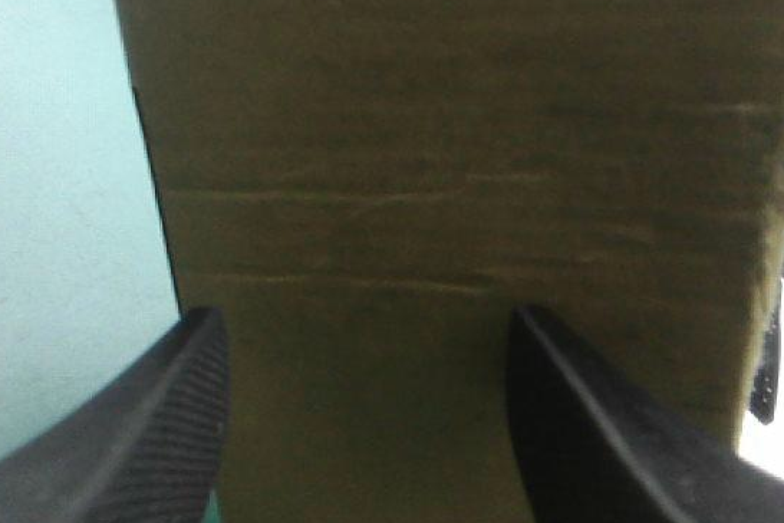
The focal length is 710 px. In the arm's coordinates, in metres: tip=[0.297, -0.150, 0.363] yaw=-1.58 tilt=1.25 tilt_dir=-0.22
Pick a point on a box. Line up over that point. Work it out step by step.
Box: pixel (460, 79)
Going straight down, the gripper lands at: (261, 468)
Error right in the picture ~ -0.008 m (measured in the arm's xy plane; from this camera angle, the point appears right of the landing spot)
Error up in the picture ~ 0.025 m
Picture right, in the arm's axes = (cos(yaw), sin(yaw)) = (cos(-1.58), sin(-1.58)) = (-0.009, -1.000)
Picture up, in the arm's axes = (-sin(yaw), cos(yaw)) = (1.000, -0.009)
Move = error right * picture right + error up * picture up = -0.008 * (-0.009, -1.000) + 0.025 * (1.000, -0.009) = (0.025, 0.008) m
Goal = tip + move = (0.297, -0.150) + (0.025, 0.008) = (0.322, -0.142) m
Length of the move = sqrt(0.025**2 + 0.008**2) = 0.026 m
Lined up before moving (within 0.02 m)? 0.026 >= 0.02, so no
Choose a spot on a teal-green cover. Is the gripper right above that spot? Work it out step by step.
Teal-green cover: pixel (16, 221)
Going straight down, the gripper lands at: (261, 468)
Error right in the picture ~ -0.072 m
Error up in the picture ~ 0.248 m
Picture right, in the arm's axes = (cos(yaw), sin(yaw)) = (cos(-1.58), sin(-1.58)) = (-0.009, -1.000)
Picture up, in the arm's axes = (-sin(yaw), cos(yaw)) = (1.000, -0.009)
Move = error right * picture right + error up * picture up = -0.072 * (-0.009, -1.000) + 0.248 * (1.000, -0.009) = (0.249, 0.070) m
Goal = tip + move = (0.297, -0.150) + (0.249, 0.070) = (0.546, -0.080) m
Length of the move = sqrt(0.249**2 + 0.070**2) = 0.259 m
Lined up (within 0.02 m)? 0.259 >= 0.02, so no
